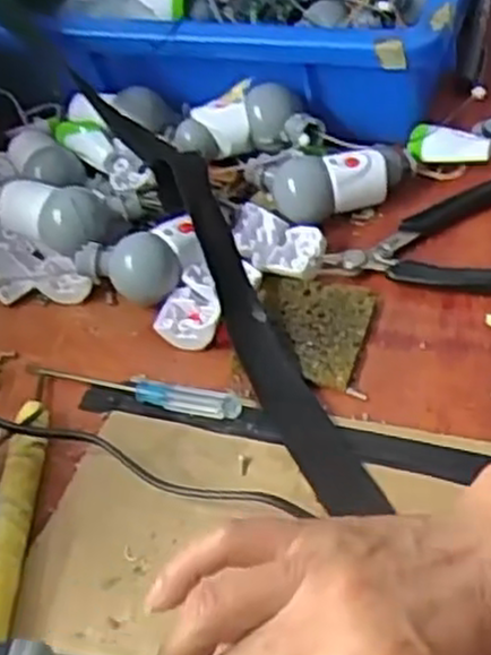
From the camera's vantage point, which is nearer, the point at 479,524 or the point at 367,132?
the point at 479,524

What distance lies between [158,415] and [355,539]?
0.504 feet

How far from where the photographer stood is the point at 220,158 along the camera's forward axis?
1.652 feet

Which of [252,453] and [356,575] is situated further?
[252,453]

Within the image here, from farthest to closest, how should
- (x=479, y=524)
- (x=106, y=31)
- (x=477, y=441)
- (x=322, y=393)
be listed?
(x=106, y=31), (x=322, y=393), (x=477, y=441), (x=479, y=524)

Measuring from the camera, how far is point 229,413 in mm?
386

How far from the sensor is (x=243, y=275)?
0.437m

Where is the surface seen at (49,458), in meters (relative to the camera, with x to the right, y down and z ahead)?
(-0.090, 0.060, 0.403)

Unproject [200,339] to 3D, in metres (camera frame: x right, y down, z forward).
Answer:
(-0.022, 0.007, 0.431)

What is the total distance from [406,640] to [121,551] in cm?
15.2

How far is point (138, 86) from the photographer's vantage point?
0.525 metres

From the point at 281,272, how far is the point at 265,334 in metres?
0.043

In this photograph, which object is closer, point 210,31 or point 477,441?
point 477,441

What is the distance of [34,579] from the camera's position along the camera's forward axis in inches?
14.06

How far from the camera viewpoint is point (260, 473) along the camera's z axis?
0.372 metres

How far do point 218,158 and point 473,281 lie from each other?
167mm

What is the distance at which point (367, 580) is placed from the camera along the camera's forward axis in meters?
0.255

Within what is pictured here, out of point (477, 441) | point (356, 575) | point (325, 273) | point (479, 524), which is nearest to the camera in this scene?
point (356, 575)

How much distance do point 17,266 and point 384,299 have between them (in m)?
0.197

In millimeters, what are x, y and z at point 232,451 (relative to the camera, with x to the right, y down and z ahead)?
(-6, 55, 385)

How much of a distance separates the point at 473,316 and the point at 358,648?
0.216 metres

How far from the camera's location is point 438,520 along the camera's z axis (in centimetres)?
29.4

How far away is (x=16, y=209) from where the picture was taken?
0.478m
